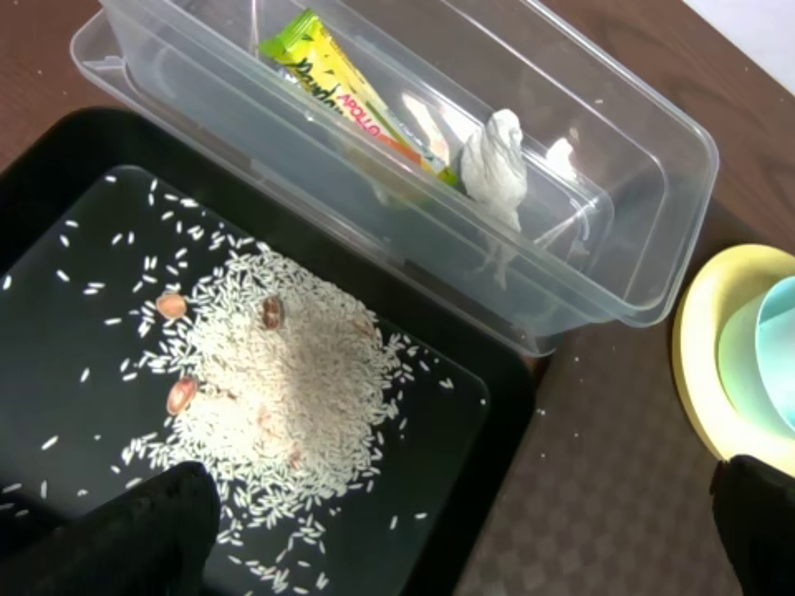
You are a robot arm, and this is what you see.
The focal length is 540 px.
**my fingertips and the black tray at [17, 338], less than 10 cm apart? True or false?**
false

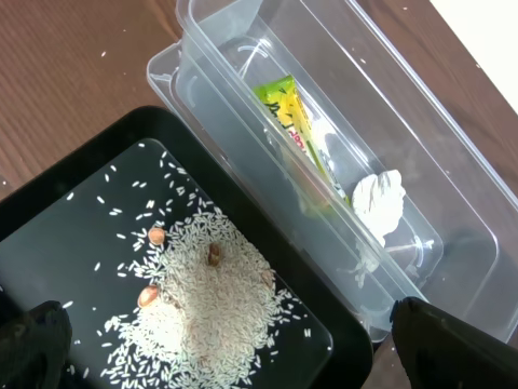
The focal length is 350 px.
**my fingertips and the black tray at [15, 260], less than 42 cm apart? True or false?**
true

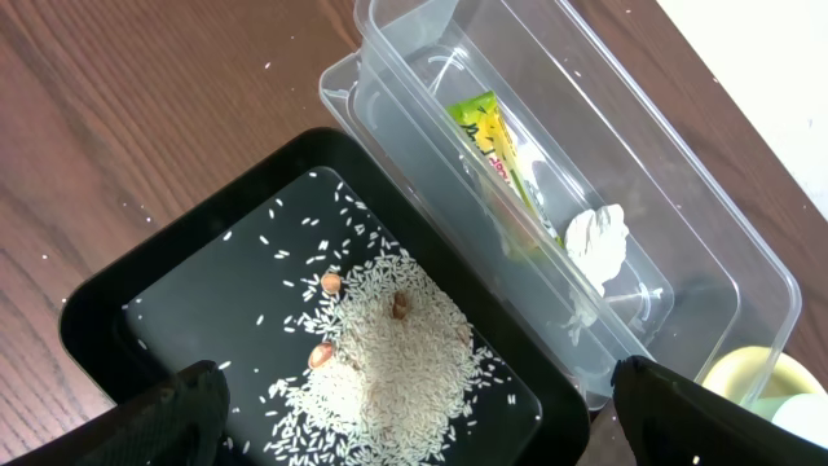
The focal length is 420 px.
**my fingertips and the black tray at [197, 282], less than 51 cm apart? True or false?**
true

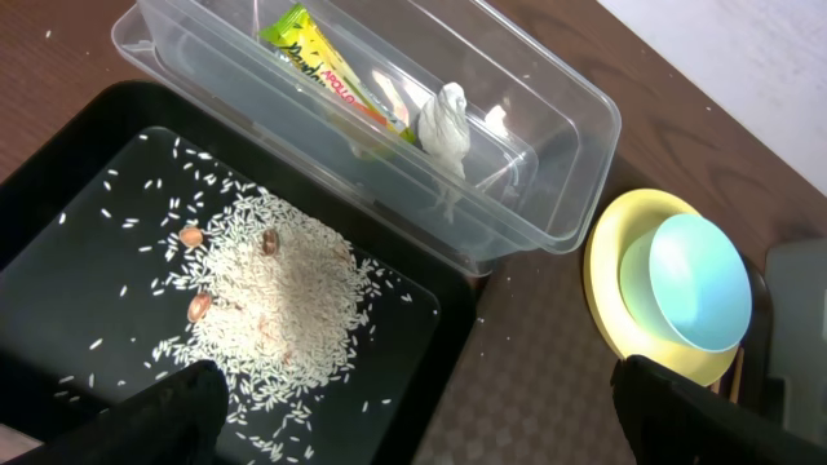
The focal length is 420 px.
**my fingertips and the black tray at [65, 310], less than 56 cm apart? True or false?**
true

